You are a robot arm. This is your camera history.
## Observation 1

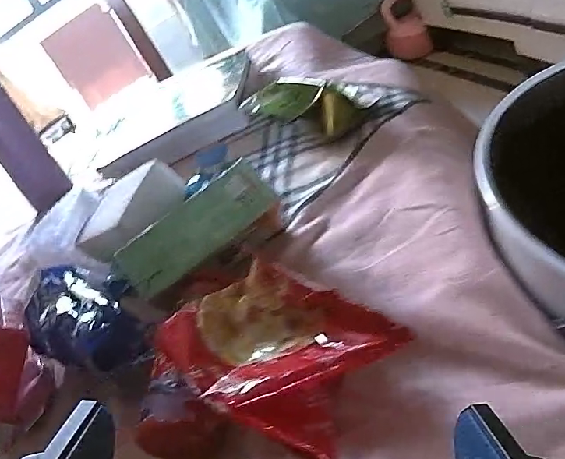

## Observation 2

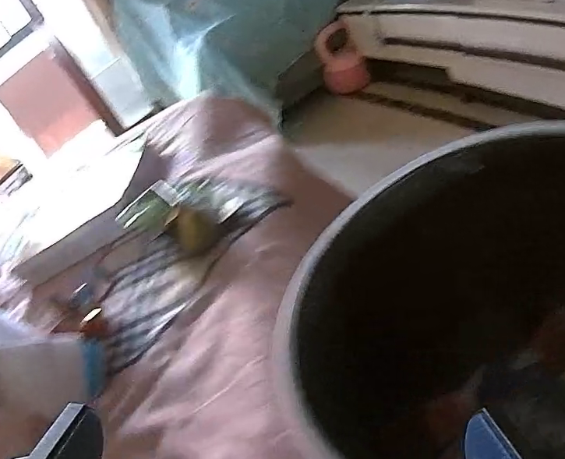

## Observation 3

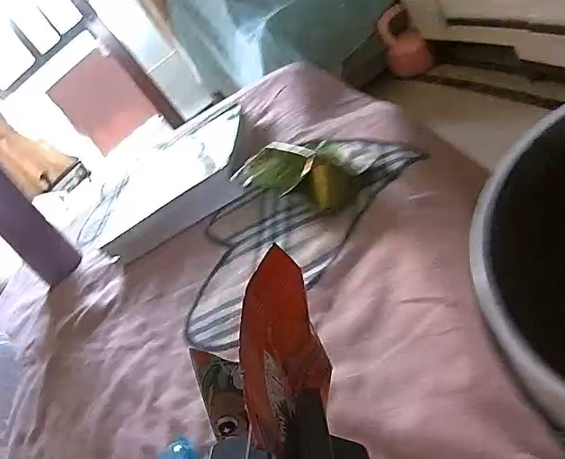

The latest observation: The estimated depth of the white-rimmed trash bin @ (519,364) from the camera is 6 inches.
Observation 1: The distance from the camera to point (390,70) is 15 inches.
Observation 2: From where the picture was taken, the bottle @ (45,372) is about 10 inches away.
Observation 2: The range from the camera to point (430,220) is 10 inches.
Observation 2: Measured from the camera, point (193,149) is 20 inches away.
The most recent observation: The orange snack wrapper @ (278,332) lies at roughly 5 inches from the camera.
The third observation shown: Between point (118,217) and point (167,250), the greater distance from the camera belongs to point (118,217).
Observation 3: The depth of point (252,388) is 4 inches.
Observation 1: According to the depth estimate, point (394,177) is 10 inches from the camera.
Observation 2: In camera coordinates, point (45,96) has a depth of 134 inches.
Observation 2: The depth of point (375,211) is 10 inches.
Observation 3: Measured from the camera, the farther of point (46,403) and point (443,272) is point (46,403).
